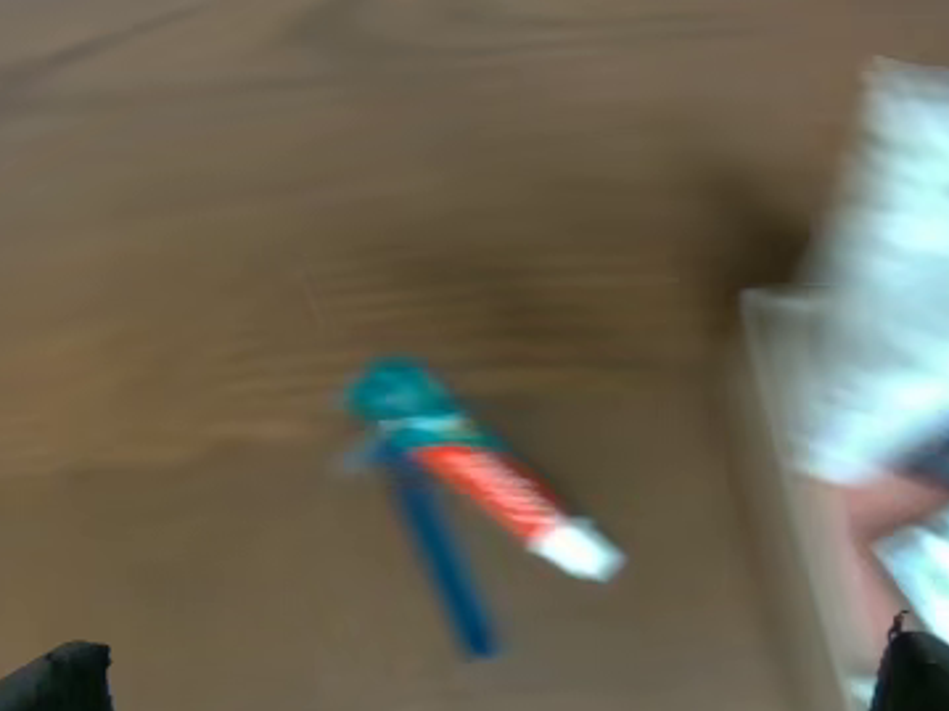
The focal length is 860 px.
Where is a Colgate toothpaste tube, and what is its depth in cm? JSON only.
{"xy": [397, 395], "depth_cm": 42.0}
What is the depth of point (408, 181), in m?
0.466
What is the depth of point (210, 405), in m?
0.436
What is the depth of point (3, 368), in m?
0.461
